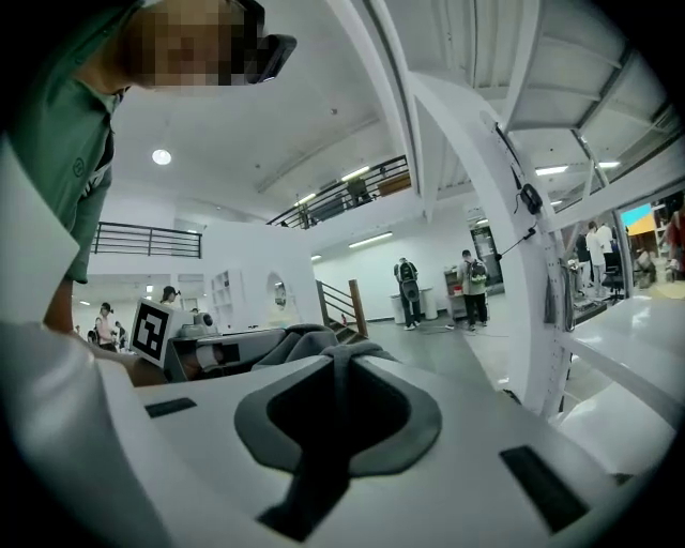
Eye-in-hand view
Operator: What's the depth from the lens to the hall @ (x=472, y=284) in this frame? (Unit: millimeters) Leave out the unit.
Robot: 2661
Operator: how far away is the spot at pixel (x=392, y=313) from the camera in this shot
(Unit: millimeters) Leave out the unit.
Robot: 4218
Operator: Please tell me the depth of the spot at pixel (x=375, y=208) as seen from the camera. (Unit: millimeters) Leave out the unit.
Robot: 3289
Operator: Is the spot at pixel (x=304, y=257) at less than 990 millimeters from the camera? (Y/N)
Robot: N
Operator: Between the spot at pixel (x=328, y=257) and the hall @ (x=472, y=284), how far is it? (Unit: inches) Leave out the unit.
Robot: 152.8
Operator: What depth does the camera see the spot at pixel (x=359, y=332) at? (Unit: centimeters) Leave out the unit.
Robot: 344.0
